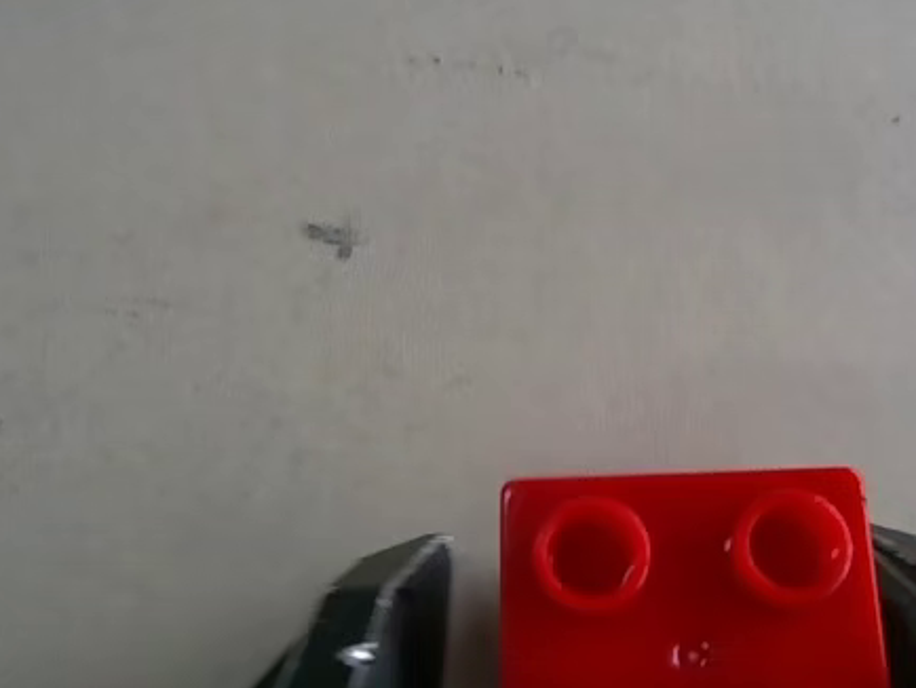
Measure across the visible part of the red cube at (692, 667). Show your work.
Physical size: about 3.4 cm
Endpoints: (503, 673), (885, 661)
Apparent size = sqrt((885 - 503)^2 + (673 - 661)^2) = 382 px
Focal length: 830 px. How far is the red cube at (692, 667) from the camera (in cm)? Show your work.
Depth = focal length * physical size / apparent size = 830 * 3.4 / 382 = 7.4 cm
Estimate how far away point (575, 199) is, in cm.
11.8
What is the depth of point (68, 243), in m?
0.116
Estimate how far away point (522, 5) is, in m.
0.128
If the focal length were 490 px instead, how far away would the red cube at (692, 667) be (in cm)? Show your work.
Depth = focal length * physical size / apparent size = 490 * 3.4 / 382 = 4.4 cm
